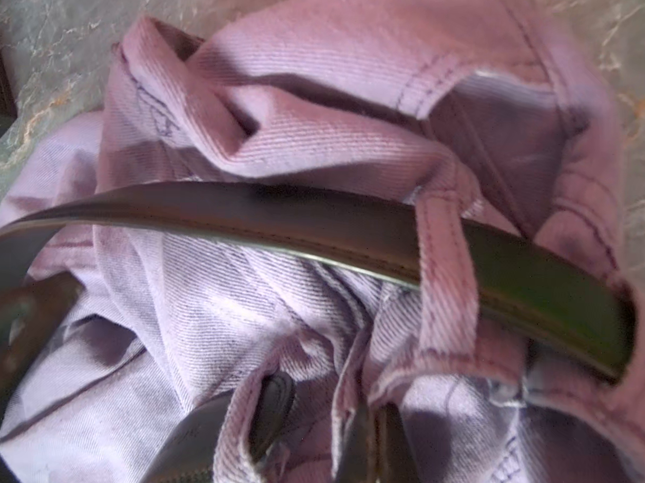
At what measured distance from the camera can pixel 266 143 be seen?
10.6 cm

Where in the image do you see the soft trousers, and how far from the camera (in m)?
(314, 134), 0.101 m

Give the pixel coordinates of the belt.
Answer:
(534, 283)

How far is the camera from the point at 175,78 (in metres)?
0.119

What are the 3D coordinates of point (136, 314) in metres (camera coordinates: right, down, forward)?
(-0.090, 0.033, 0.195)

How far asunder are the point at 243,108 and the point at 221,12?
145 mm

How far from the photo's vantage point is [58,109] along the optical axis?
0.329 metres

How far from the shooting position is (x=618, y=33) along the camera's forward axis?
114 millimetres

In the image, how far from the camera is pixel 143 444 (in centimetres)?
23.0

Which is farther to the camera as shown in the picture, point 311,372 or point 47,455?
point 47,455

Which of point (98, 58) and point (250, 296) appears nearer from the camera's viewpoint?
point (250, 296)

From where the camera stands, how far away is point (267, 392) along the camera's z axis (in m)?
0.134

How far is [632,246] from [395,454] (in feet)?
0.384

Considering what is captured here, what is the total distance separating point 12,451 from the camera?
0.278 meters

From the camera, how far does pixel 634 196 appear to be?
0.116 m

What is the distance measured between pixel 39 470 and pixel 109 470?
6.9cm

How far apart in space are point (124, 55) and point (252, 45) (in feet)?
0.180

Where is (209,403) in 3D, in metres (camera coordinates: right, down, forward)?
(-0.045, 0.061, 0.156)

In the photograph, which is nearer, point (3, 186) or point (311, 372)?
point (311, 372)
